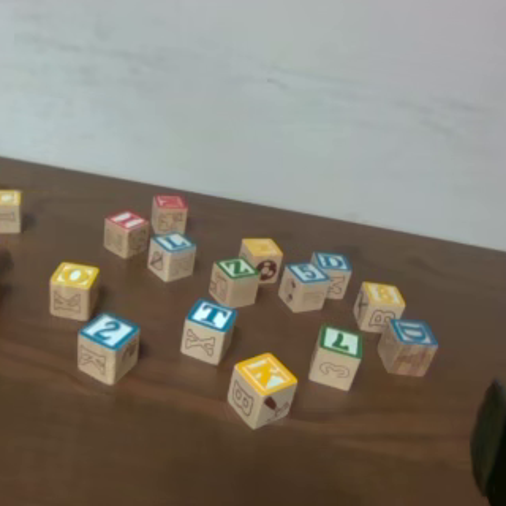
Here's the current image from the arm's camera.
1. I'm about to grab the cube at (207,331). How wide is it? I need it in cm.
about 3.3 cm
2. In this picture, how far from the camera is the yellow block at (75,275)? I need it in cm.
about 37.7 cm
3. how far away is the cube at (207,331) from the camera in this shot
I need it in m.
about 0.350 m
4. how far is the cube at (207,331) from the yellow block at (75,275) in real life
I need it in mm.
about 108 mm
